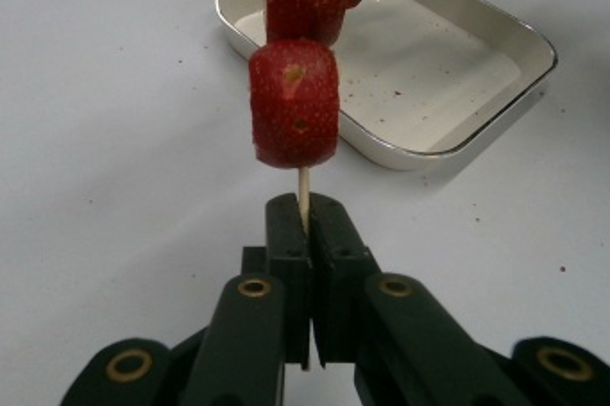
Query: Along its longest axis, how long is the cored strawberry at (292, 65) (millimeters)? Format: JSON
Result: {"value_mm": 26}
